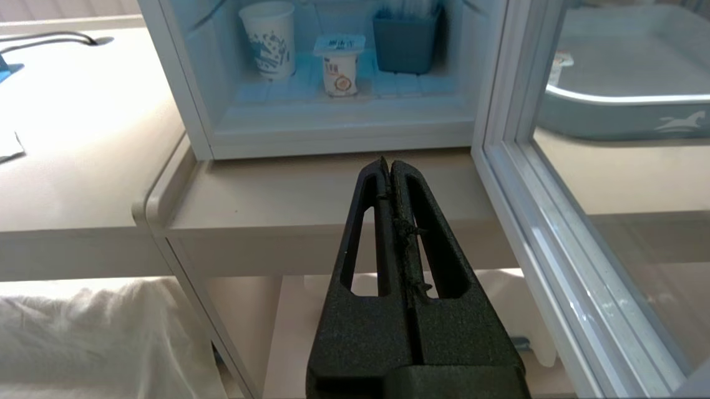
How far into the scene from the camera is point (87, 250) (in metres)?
0.478

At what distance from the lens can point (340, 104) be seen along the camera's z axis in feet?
1.684

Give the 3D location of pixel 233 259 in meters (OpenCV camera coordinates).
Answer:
(-0.146, 0.071, 0.484)

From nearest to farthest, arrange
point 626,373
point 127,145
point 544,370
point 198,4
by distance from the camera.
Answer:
point 626,373, point 198,4, point 127,145, point 544,370

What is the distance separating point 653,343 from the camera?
0.249m

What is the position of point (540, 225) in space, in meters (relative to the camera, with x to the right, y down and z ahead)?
(0.155, 0.022, 0.339)

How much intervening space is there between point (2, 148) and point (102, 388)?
0.502m

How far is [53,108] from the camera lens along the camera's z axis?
0.667 metres

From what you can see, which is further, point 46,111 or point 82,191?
point 46,111

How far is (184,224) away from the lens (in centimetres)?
44.7

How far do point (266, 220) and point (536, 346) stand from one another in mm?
570

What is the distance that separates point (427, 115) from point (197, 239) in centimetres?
30.4

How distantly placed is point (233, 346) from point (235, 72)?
0.426 m

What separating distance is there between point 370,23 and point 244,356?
1.909 ft

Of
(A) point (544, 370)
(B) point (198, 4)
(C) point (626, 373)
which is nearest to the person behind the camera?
(C) point (626, 373)

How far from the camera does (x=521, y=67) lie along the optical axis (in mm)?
356

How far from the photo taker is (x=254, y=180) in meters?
0.491

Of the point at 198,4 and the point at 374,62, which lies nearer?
the point at 198,4

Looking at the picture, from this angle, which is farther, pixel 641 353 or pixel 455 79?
pixel 455 79

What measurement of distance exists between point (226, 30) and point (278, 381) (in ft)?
2.117

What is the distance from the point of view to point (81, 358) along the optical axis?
31.22 inches

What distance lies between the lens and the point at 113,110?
65.1 centimetres

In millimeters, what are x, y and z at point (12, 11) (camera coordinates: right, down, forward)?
(-803, -441, 941)
